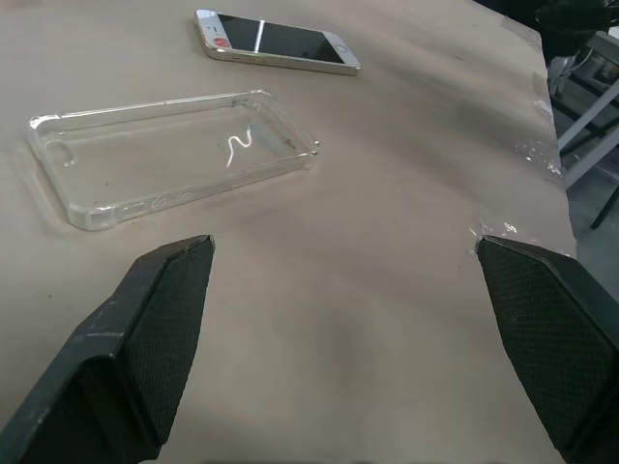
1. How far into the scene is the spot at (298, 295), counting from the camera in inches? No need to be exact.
6 inches
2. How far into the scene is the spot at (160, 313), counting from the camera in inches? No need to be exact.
3 inches
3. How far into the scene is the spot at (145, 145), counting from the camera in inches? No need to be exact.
7 inches
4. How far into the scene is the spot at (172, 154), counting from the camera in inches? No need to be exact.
7 inches
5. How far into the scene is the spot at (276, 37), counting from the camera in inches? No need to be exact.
11 inches
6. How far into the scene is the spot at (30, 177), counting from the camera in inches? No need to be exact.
6 inches
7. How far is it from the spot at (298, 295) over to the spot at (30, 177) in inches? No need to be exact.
5 inches
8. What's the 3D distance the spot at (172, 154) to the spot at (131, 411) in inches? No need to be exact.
6 inches
